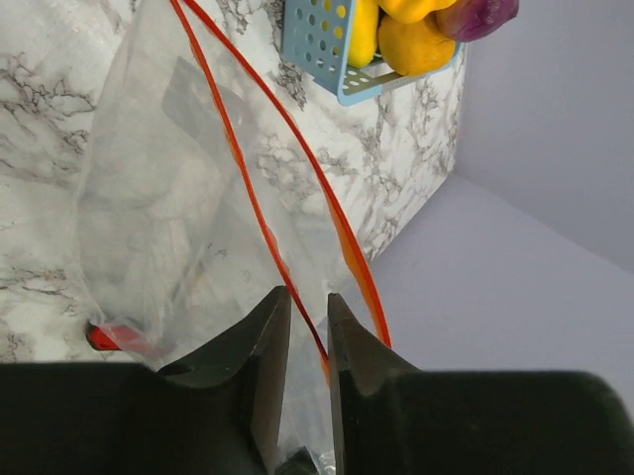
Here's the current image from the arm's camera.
Question: Estimate the distance that separates the surface at (20, 432) and the surface at (393, 164). Give it in centimetres. Answer in JSON.
Answer: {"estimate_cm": 70.0}

Question: What's the depth to the surface at (8, 152) in centimetres? Answer in JSON.
Answer: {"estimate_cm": 24.9}

Question: Range to the surface at (122, 160) in centimetres? Answer in JSON.
Answer: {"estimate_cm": 31.0}

Question: What's the distance between the surface at (410, 381) and the surface at (389, 89) in centimetres? Answer in JSON.
Answer: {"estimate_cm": 38.6}

Question: Distance between the surface at (122, 160) and the surface at (32, 211) please
Give it in centimetres. Answer in JSON.
Answer: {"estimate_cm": 7.3}

Question: In this image, which is closer: the surface at (32, 211) or the surface at (20, 432)? Answer in JSON.
Answer: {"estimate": "surface at (20, 432)"}

Question: At what distance from the camera does the surface at (389, 89) appear in centimetres? Answer in JSON.
Answer: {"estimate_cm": 37.8}

